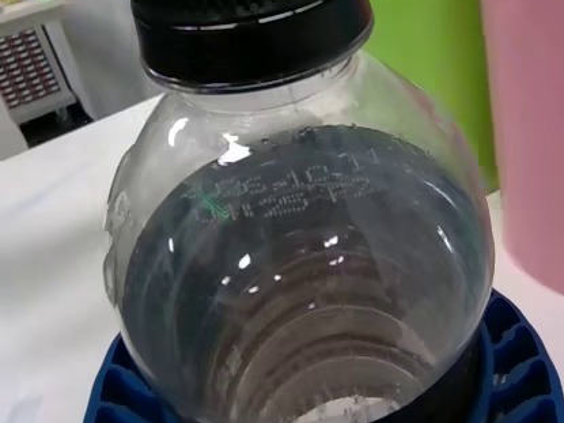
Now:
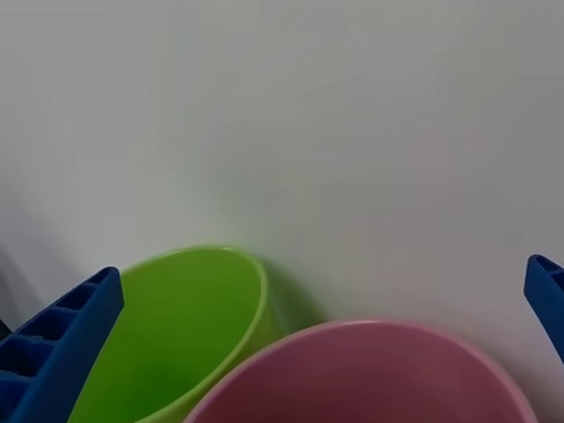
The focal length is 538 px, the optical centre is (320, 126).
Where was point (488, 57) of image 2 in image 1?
out of view
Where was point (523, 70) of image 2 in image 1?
out of view
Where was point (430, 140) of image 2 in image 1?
out of view
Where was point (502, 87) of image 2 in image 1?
out of view
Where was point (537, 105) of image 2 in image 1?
out of view
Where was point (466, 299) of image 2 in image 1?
out of view
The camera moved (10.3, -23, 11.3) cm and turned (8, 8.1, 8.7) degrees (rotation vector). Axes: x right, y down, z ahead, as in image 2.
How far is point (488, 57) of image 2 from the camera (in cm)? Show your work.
In image 1: out of view, so can't triangulate
Estimated depth ≈ 20.4 cm
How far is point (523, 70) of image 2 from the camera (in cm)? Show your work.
In image 1: out of view, so can't triangulate
Estimated depth ≈ 19.7 cm
